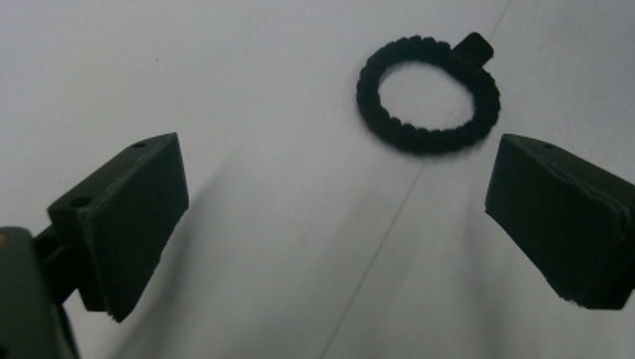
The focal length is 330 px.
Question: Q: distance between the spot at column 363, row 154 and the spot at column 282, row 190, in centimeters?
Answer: 3.3cm

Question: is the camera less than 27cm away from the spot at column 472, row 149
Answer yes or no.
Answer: Yes

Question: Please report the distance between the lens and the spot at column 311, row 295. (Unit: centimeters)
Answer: 10.0cm

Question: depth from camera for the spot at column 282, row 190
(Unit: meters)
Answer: 0.112m

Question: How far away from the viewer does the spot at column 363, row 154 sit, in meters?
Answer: 0.122m

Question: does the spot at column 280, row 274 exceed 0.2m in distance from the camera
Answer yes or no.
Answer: No

